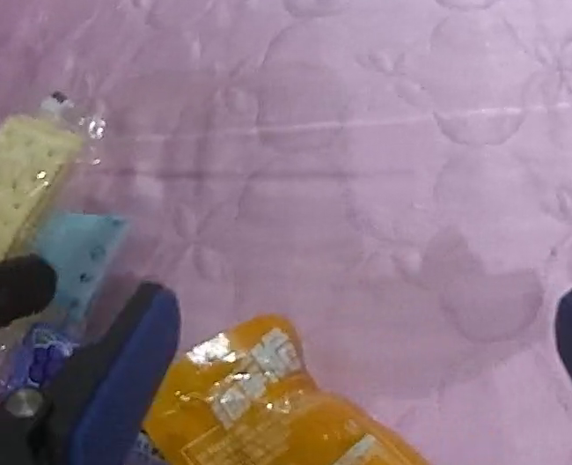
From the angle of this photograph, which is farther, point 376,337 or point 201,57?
point 201,57

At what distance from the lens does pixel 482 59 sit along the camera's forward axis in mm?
198

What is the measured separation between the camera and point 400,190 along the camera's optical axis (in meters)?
0.18

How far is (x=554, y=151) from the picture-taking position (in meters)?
0.18

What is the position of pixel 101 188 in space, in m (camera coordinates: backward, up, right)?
(-0.214, 0.016, -0.077)

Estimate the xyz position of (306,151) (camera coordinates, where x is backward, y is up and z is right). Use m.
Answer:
(-0.200, 0.030, 0.008)

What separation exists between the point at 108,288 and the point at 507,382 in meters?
0.14

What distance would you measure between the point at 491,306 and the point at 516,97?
0.08 m

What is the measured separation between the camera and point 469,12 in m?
0.21

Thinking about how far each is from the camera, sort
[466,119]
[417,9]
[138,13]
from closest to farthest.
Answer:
[466,119] → [417,9] → [138,13]

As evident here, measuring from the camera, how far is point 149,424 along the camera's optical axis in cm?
14.4

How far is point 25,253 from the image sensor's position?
16.3 centimetres

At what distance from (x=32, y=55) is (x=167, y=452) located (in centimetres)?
21.9

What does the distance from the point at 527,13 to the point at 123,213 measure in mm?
189

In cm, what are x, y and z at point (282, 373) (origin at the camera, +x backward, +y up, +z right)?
(-15.5, -4.2, -0.2)

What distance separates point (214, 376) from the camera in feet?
0.50

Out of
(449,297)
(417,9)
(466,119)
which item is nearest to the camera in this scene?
(449,297)

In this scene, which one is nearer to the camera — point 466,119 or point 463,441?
point 463,441

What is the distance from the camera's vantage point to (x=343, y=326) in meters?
0.17

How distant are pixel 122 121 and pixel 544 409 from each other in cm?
19.7

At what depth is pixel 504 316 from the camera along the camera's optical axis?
0.16 meters

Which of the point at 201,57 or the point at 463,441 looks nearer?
the point at 463,441

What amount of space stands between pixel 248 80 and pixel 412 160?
0.08m
